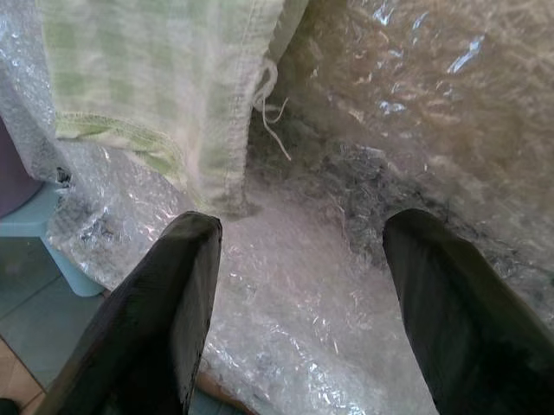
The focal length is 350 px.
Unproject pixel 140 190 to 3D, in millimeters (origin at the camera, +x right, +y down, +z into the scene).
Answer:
(-76, -7, 193)

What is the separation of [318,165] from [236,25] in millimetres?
47

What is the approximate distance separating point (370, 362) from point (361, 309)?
27 millimetres

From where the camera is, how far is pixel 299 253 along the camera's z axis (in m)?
0.133

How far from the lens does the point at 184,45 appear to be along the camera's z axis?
3.77 inches

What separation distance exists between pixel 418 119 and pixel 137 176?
0.155m

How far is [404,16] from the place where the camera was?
0.074 meters

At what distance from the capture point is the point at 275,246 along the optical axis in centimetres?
13.8

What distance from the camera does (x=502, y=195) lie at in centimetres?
8.2

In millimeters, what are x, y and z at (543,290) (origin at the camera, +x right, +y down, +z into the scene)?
(68, 22, 88)

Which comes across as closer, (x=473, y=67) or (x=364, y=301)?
(x=473, y=67)

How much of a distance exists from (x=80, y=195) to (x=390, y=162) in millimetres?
238

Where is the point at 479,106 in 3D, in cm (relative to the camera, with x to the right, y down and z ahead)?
(4.3, -2.1, 7.4)

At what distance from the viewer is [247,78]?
0.079 m

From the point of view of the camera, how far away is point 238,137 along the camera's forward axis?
8.7 centimetres

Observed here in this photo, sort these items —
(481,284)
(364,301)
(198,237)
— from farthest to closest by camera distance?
(364,301), (198,237), (481,284)

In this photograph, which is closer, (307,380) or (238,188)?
(238,188)

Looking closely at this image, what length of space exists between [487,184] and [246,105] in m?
0.060

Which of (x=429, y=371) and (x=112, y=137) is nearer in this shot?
(x=429, y=371)

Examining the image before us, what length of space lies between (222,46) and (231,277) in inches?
4.42

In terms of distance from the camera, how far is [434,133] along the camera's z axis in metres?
0.082

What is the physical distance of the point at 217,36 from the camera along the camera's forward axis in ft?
0.259

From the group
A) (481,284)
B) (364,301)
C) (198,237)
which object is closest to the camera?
(481,284)
